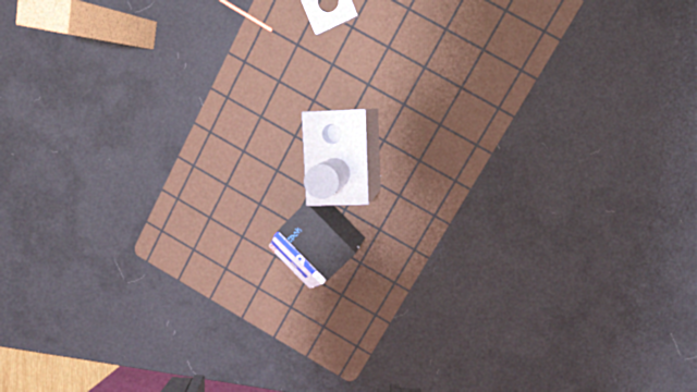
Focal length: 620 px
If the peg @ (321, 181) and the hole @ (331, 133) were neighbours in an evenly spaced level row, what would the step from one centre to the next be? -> About 0.027 m
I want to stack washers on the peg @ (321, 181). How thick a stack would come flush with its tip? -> About 0.046 m
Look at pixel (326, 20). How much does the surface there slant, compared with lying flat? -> About 0 deg
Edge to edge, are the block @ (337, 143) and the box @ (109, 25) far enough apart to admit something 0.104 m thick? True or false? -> True
